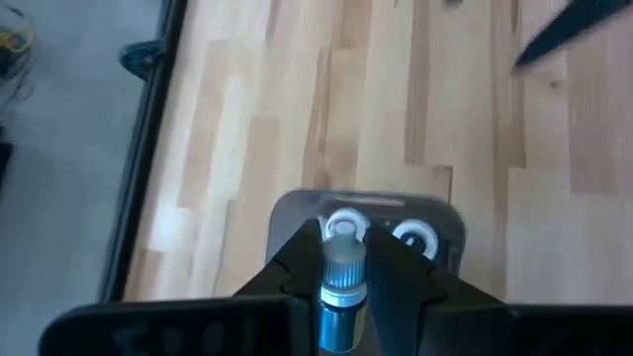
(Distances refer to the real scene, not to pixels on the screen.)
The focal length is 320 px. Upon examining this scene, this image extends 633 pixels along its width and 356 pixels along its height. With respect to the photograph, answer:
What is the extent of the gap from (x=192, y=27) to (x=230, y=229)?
312 mm

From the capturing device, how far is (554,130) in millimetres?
271

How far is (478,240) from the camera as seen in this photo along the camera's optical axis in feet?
0.897

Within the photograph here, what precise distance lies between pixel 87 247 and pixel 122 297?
168.3 centimetres

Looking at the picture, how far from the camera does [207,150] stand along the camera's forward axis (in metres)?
0.401

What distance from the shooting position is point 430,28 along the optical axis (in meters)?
0.332

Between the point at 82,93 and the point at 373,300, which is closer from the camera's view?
the point at 373,300

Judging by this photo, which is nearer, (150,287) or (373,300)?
(373,300)

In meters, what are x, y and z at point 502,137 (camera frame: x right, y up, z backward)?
(0.164, 0.039, -0.284)

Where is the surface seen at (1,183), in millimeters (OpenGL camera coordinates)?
(-2122, -12, -2117)

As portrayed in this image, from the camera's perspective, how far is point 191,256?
0.373m

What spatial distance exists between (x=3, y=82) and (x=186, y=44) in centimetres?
301.9

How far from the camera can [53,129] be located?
2061 mm

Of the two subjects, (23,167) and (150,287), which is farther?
(23,167)

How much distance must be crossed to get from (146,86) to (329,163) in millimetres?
291

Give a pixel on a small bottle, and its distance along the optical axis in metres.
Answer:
[340,287], 0.089 metres

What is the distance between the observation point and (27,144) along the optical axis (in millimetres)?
2125

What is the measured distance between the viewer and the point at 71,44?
7.266 feet
